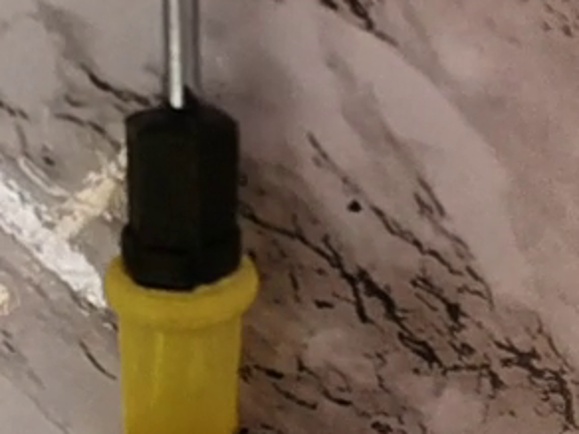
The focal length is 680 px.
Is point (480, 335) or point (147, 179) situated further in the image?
point (480, 335)

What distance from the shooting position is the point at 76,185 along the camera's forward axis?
0.292ft

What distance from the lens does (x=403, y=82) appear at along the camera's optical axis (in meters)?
0.09

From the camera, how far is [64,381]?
0.10 meters

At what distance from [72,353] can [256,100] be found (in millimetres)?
47

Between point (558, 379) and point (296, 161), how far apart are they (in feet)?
0.18

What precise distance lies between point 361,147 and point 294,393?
0.124ft

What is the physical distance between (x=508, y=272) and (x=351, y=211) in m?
0.03

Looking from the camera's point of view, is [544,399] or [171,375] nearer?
[171,375]

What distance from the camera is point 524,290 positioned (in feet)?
0.31

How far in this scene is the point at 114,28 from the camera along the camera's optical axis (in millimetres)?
82

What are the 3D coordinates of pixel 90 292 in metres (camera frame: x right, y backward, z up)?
(-0.028, -0.094, -0.011)

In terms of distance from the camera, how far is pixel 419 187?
89 millimetres

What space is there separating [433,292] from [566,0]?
4.3 centimetres

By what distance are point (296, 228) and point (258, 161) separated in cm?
1.0

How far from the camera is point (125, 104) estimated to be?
0.09m

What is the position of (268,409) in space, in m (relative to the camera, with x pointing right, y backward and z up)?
(-0.002, -0.101, -0.029)

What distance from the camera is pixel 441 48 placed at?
0.08m

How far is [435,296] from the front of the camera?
9.5 cm

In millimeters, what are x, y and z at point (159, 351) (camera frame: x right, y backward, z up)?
(-15, -79, -16)
